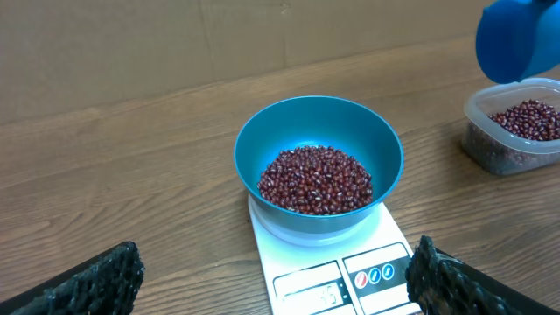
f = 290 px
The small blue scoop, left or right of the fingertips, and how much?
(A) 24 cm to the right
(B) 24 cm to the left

A

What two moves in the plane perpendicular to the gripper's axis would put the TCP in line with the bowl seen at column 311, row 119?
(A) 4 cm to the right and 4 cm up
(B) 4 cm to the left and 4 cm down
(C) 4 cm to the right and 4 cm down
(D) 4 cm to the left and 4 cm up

C

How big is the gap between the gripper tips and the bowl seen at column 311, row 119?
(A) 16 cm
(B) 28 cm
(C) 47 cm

B

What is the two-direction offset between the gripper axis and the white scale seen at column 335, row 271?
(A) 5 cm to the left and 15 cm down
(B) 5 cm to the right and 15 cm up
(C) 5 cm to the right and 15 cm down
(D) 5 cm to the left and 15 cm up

C

